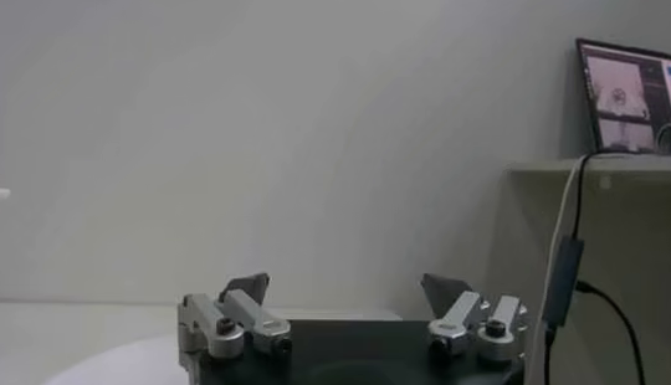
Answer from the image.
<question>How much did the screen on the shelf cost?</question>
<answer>I can't tell the price of the screen from a photo.</answer>
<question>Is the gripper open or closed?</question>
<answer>It is open.</answer>
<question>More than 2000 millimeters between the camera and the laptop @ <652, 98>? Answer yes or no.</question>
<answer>No</answer>
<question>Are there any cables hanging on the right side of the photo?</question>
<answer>Yes, there are.</answer>
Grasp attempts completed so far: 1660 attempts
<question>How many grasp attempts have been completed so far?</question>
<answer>1660 attempts</answer>
